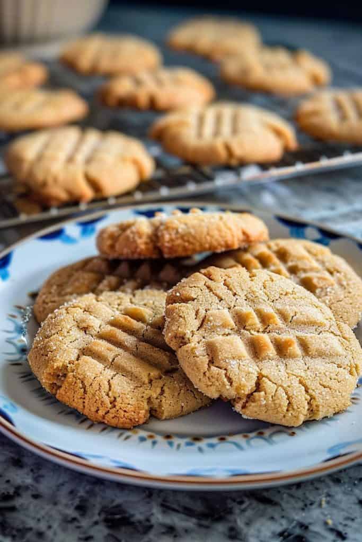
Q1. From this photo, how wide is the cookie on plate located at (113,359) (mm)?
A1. 59

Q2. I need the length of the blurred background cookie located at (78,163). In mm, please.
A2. 75

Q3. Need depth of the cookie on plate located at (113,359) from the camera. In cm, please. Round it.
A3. 33

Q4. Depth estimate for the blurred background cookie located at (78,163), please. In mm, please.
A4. 513

